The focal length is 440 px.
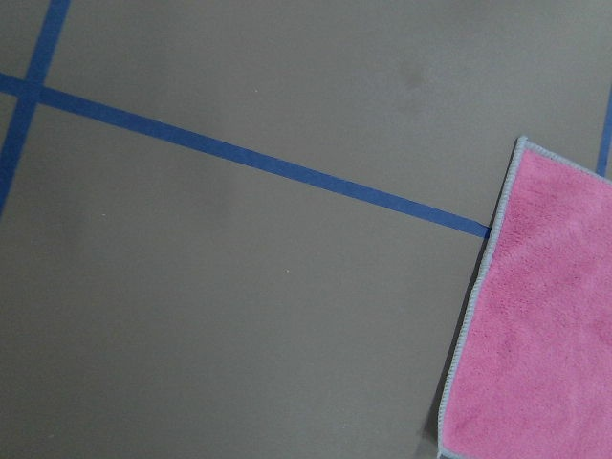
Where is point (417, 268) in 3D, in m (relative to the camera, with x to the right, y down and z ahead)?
(0.080, 0.026, 0.318)

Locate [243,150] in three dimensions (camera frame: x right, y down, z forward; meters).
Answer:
(-0.040, -0.051, 0.282)

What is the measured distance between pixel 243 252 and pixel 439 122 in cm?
16.8

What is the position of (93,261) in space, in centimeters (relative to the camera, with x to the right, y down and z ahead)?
(-12.5, 1.8, 26.0)

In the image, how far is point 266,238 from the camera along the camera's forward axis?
0.942 feet

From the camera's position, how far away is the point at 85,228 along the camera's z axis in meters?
0.259

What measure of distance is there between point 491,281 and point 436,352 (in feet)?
0.222

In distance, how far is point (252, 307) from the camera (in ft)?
0.936

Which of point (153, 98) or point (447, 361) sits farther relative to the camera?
point (447, 361)

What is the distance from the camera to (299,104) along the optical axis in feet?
0.960

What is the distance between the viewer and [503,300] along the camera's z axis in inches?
13.18

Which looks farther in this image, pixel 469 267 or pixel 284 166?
pixel 469 267

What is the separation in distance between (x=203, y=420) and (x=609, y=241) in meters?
0.343

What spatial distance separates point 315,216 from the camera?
297 mm

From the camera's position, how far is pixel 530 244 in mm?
340

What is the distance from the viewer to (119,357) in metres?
0.264

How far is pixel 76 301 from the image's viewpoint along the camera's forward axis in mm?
258

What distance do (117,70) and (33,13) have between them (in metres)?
0.053

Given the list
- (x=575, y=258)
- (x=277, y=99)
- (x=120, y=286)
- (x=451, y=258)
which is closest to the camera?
(x=120, y=286)

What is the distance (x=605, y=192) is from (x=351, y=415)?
0.271 meters

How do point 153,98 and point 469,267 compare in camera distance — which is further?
point 469,267

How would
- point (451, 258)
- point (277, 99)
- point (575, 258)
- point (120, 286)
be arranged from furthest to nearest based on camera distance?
1. point (575, 258)
2. point (451, 258)
3. point (277, 99)
4. point (120, 286)

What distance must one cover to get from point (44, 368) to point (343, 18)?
287mm
